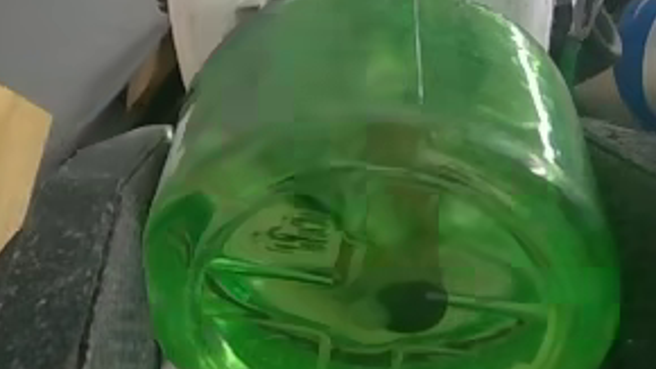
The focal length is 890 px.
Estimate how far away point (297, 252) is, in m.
0.084
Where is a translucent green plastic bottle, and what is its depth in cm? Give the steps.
Location: (381, 261)
Endpoints: (150, 279), (587, 170)
Size in pixels = √((587 − 150)² + (279 − 170)²) = 450 px
True size ≈ 4.2 cm
Distance from the camera = focal length × true size ÷ size in pixels = 890 × 4.2 ÷ 450 = 8.3 cm
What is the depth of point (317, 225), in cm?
8.3
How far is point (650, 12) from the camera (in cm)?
36.2
